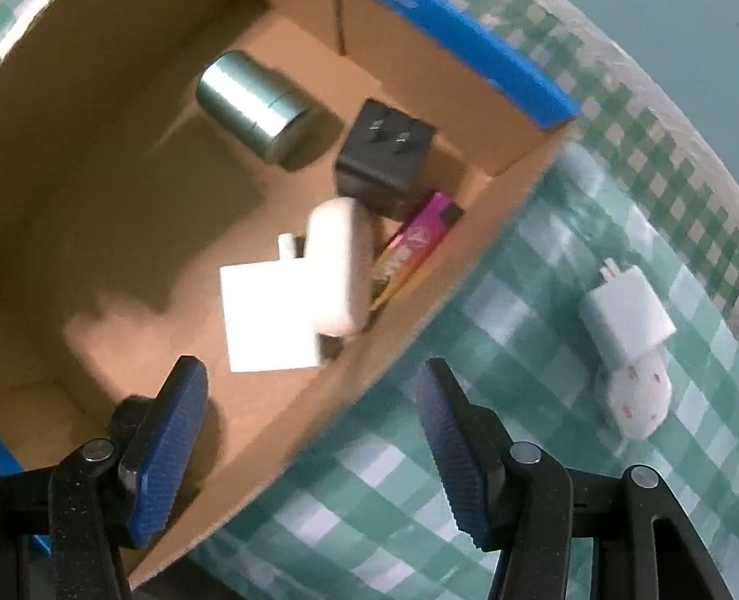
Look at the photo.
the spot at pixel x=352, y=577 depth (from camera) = 26.0 centimetres.
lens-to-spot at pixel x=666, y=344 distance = 26.9 centimetres.
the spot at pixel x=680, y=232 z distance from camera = 61.8 centimetres.
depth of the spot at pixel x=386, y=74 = 23.4 centimetres.
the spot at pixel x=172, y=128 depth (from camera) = 24.5 centimetres.
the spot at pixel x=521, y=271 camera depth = 26.2 centimetres.
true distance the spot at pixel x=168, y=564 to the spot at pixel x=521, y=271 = 24.7 centimetres.
